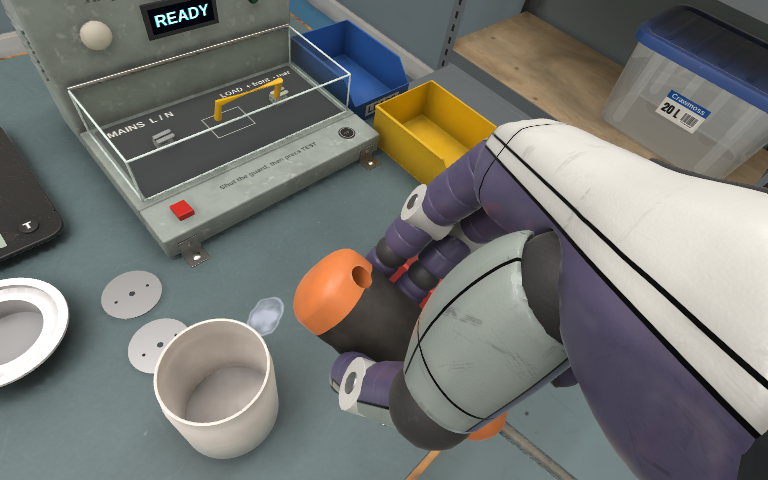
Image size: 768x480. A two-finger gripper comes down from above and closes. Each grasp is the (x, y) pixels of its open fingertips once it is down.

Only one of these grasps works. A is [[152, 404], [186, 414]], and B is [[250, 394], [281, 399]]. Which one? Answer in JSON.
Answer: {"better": "B", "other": "finger_hits_object"}

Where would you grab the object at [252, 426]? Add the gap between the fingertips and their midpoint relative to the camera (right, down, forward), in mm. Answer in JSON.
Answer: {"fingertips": [[150, 419], [187, 400]], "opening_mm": 28, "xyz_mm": [-164, 129, 335]}

